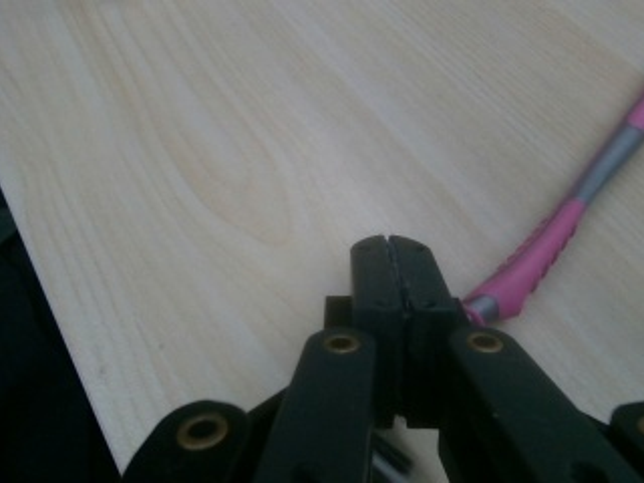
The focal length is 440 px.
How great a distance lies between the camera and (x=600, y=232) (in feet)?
0.389

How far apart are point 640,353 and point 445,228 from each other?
5.8 cm

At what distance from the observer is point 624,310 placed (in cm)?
11.0

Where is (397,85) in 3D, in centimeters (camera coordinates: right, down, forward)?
(2.5, -5.2, 14.5)

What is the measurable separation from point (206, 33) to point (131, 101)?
0.124ft

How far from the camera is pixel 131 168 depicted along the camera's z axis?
14.2 centimetres

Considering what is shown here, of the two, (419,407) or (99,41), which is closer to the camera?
(419,407)

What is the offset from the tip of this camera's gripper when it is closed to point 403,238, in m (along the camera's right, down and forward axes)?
(0.007, -0.007, 0.005)

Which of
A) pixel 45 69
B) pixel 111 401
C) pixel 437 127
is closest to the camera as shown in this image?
pixel 111 401

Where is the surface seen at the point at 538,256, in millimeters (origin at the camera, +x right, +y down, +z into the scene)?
(57, 4, 112)

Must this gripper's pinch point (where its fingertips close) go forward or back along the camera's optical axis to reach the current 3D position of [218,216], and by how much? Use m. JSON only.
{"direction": "forward", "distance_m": 0.020}

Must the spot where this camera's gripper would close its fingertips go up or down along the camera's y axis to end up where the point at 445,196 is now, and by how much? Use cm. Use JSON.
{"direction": "up", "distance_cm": 2.0}

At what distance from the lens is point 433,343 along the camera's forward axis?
7.5cm

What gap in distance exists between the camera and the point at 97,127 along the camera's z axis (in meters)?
0.149

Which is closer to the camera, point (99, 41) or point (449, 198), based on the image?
point (449, 198)

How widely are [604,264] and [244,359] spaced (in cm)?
10.0

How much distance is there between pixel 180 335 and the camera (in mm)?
119

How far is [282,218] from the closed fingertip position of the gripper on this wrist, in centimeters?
3.4

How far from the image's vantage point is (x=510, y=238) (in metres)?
0.120

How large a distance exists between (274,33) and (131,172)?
0.071 meters

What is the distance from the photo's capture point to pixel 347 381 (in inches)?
2.42

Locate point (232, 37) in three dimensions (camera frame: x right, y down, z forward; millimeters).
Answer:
(-32, -74, 160)

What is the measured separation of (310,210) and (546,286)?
0.069 metres

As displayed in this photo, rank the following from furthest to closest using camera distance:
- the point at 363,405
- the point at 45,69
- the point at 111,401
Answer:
the point at 45,69, the point at 111,401, the point at 363,405

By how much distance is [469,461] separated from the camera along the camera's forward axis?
2.45 inches

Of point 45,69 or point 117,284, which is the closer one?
point 117,284

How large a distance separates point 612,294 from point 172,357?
118 mm
